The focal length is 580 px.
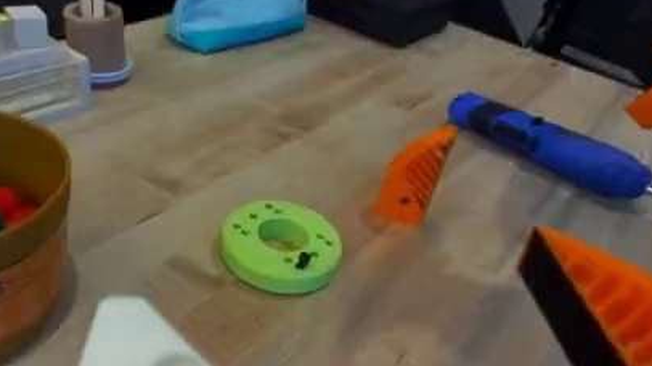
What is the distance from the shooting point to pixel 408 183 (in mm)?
484

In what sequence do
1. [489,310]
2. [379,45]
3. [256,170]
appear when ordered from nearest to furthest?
[489,310]
[256,170]
[379,45]

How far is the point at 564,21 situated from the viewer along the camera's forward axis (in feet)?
5.467

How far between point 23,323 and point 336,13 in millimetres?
702

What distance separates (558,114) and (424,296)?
43.8 cm

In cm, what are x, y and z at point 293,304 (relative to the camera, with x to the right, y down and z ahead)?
(-2.2, 8.3, 39.4)

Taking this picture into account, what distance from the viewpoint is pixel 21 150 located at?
33.9cm

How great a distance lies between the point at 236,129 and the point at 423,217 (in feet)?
0.664

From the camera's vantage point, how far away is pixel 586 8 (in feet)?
5.413

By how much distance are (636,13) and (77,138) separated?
151.7 cm

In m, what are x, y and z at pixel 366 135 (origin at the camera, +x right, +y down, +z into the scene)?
(0.041, -0.048, 0.623)

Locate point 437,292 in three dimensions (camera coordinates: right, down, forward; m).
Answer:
(0.081, 0.081, 0.438)

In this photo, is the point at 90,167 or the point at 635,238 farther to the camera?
the point at 635,238

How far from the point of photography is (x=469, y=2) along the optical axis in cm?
175.4

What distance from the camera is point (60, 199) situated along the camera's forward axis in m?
0.282

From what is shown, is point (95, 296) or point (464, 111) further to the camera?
point (464, 111)

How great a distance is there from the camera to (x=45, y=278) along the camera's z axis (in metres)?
0.295

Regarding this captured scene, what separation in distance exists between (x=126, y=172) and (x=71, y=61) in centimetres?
13.0

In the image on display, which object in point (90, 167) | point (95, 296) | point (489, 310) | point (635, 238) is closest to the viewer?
point (95, 296)

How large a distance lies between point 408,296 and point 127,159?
0.261 m

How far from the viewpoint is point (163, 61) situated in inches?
26.52

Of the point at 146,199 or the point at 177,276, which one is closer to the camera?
the point at 177,276

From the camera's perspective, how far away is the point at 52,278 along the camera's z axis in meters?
0.305
